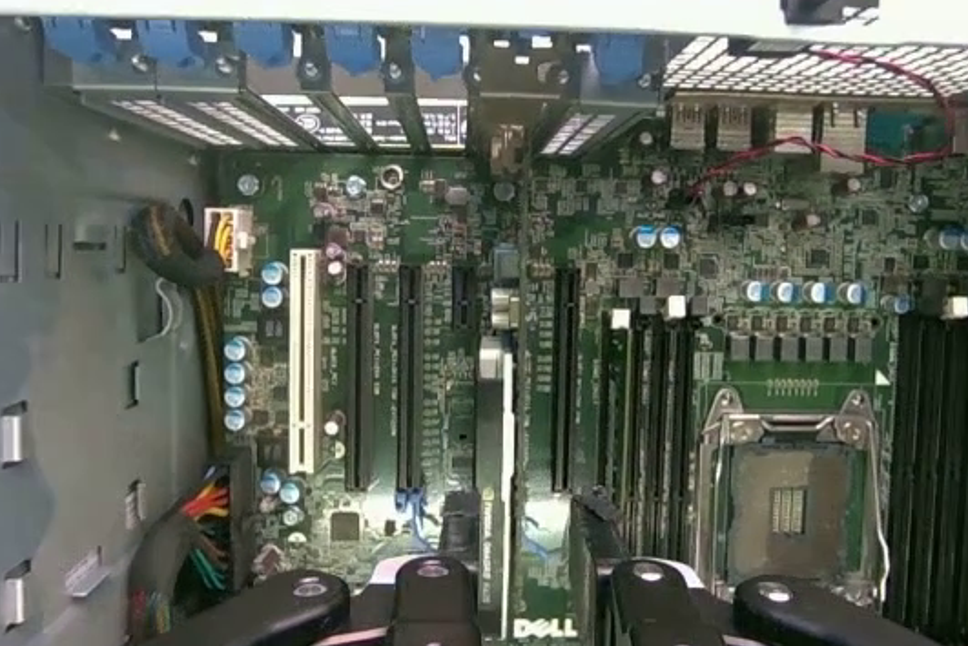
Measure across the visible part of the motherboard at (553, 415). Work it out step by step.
Physical span ≈ 26.5 cm
Edge pixels: (253, 450), (898, 375)
Span in the image = √((898 - 253)² + (450 - 375)²) = 649 px
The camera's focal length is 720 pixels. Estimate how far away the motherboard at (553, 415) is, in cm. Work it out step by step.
Depth = focal length · physical span / span in the image = 720 · 26.5 / 649 = 29.4 cm
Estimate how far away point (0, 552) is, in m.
0.161
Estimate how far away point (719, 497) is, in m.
0.294
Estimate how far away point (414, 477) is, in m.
0.288
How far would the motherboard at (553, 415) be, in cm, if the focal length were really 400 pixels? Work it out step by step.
Depth = focal length · physical span / span in the image = 400 · 26.5 / 649 = 16.3 cm
